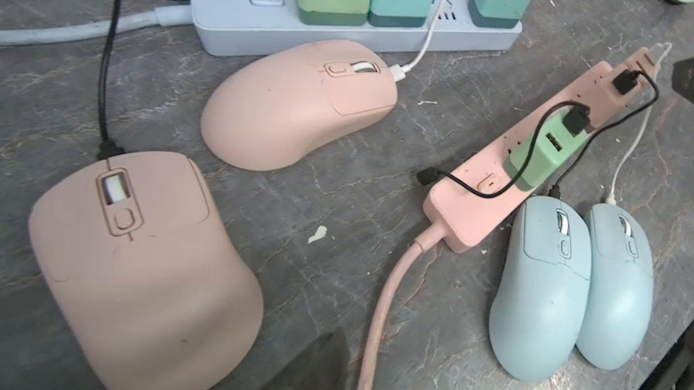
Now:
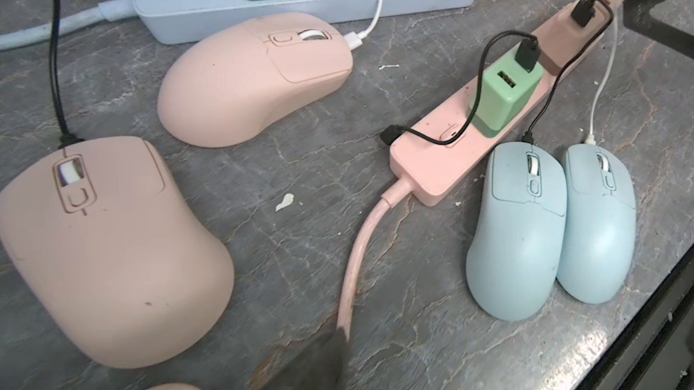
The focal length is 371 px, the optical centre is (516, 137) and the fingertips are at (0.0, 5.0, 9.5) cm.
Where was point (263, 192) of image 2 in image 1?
[297, 222]
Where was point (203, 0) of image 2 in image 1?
[261, 19]
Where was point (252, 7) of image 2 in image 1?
[307, 32]
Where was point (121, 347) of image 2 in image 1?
[142, 380]
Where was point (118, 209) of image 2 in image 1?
[163, 236]
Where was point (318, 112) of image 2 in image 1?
[356, 142]
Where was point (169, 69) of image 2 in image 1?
[219, 85]
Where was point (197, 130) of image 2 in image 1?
[241, 152]
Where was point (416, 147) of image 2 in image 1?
[455, 194]
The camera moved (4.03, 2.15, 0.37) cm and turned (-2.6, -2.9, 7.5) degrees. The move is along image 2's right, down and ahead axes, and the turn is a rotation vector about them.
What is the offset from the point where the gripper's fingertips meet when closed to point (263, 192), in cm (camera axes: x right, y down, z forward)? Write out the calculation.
Match in image 1: (297, 222)
Lens distortion: small
With the camera's turn undone = (297, 222) rotated by (2.6, 2.9, -7.5) degrees = (335, 228)
Parallax in x = 335 − 263 = 72 px
Pixels from centre = 335 − 516 = -181 px
Depth = (focal length × move right − pixels from centre × move ahead) / parallax = (371 × 4.03 − (-181) × 0.37) / 72 = (1495.13 − (-66.97)) / 72 = 1562.1 / 72 = 21.7 cm
Right of the camera ≈ -14.8 cm
Down from the camera ≈ 3.0 cm
From the fingertips = (right, down, depth) − fingertips = (-14.8, 3.0, 21.7) − (0.0, 5.0, 9.5) = (-14.8, -2.0, 12.2) cm
Between the fingers? no
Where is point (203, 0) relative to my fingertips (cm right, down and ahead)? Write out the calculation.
Match in image 1: (261, 19)
Lens distortion: small
With the camera's turn undone = (261, 19) rotated by (2.6, 2.9, -7.5) degrees = (271, 37)
Parallax in x = 271 − 203 = 68 px
Pixels from centre = 271 − 516 = -245 px
Depth = (focal length × move right − pixels from centre × move ahead) / parallax = (371 × 4.03 − (-245) × 0.37) / 68 = (1495.13 − (-90.65)) / 68 = 1585.78 / 68 = 23.3 cm
Right of the camera ≈ -19.7 cm
Down from the camera ≈ -8.1 cm
From the fingertips = (right, down, depth) − fingertips = (-19.7, -8.1, 23.3) − (0.0, 5.0, 9.5) = (-19.7, -13.1, 13.8) cm
Between the fingers? no
